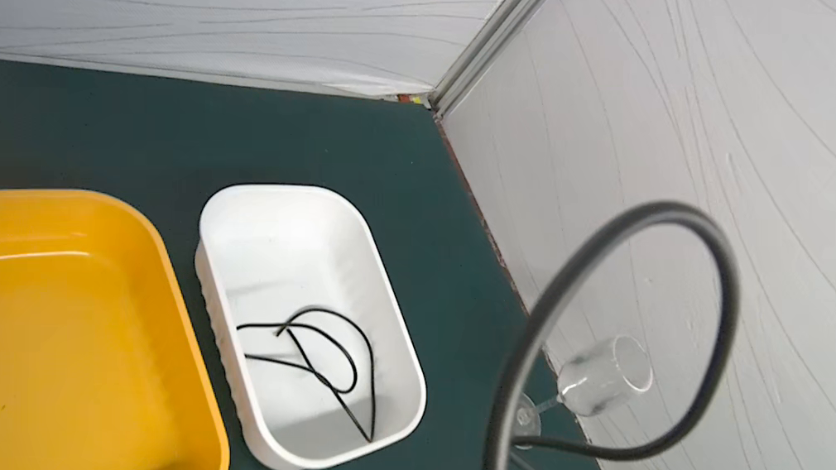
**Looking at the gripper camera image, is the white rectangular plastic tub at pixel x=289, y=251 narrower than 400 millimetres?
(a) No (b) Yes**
b

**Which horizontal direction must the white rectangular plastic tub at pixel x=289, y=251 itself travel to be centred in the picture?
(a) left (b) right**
b

